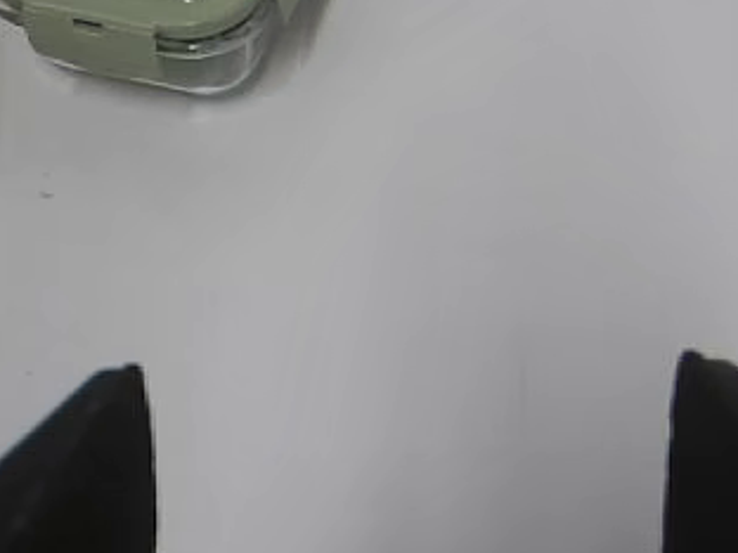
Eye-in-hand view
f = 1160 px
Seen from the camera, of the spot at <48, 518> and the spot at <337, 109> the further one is the spot at <337, 109>.
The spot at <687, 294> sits 38.2 centimetres from the camera.
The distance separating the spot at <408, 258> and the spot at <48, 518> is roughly 30.4 centimetres.
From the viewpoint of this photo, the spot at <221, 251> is 39.8 centimetres away.
